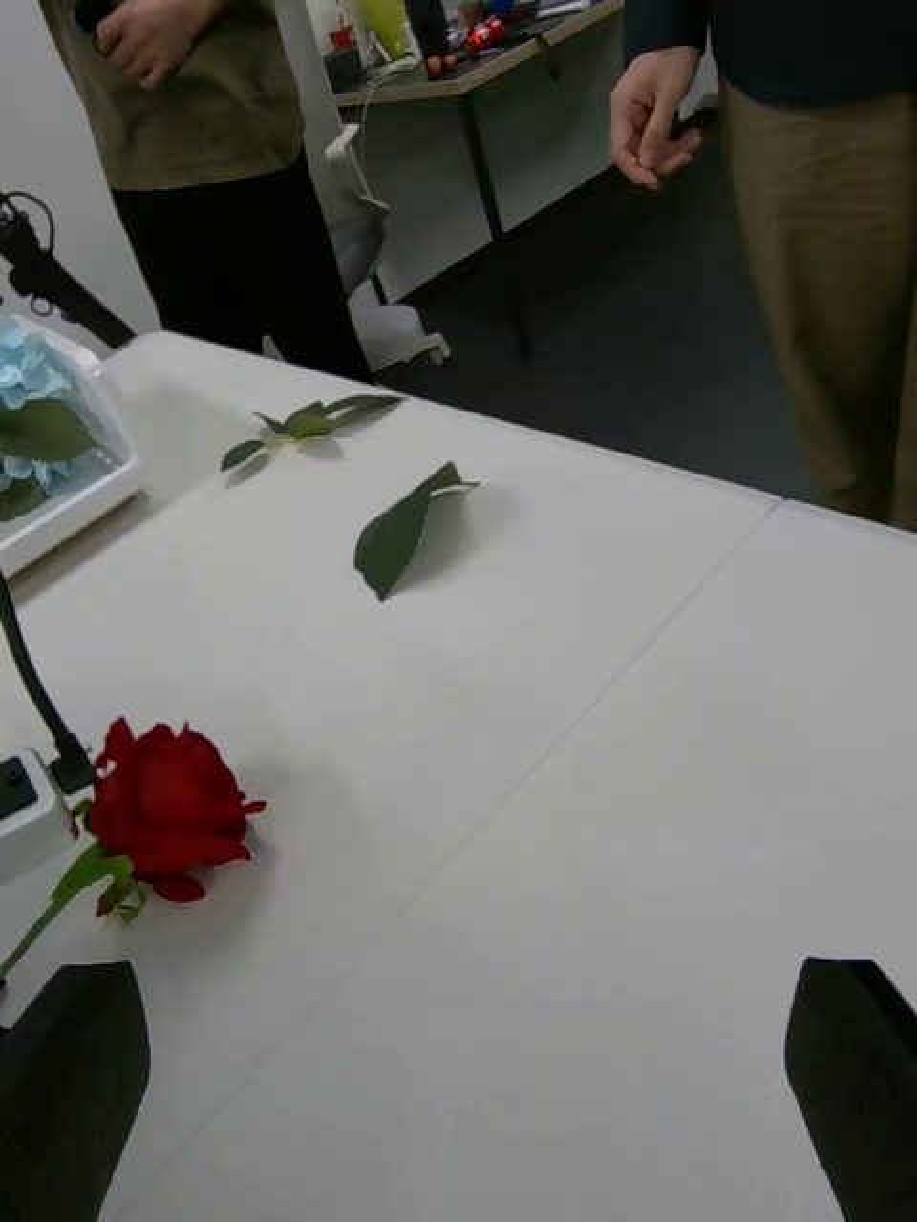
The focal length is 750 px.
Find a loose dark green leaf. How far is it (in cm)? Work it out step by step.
Position in the image: (396, 531)
Endpoints: (363, 581), (451, 464)
Span in the image = √((451 - 363)² + (581 - 464)²) = 146 px
Physical span ≈ 9.3 cm
Distance = focal length × physical span / span in the image = 750 × 9.3 / 146 = 47.8 cm
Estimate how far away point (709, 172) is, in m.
2.81
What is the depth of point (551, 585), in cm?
42.1
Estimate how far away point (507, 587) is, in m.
0.43
